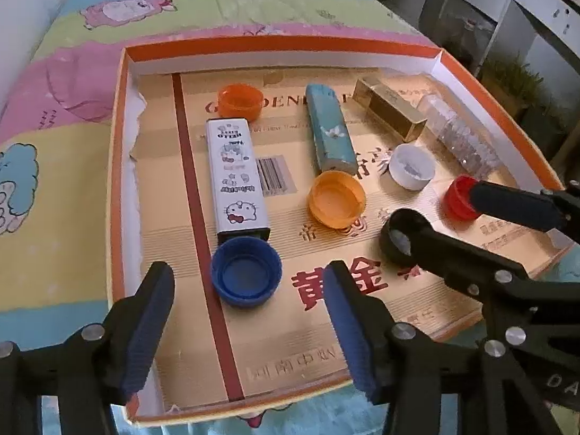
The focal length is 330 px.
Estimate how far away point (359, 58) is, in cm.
26.3
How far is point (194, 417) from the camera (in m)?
0.080
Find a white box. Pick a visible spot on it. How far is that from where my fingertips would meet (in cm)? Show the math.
Where the fingertips would meet: at (250, 267), depth ≈ 13.1 cm
White box: at (236, 174), depth ≈ 16.6 cm
Forward = object depth - fingertip depth = 16.6 - 13.1 = 3.5 cm
Right of the fingertips ≈ -0.7 cm
Down from the fingertips ≈ -3.9 cm
Total distance = sqrt(forward^2 + right^2 + down^2) = sqrt(3.5^2 + (-0.7)^2 + (-3.9)^2) = 5.3 cm
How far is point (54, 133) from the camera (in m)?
0.195
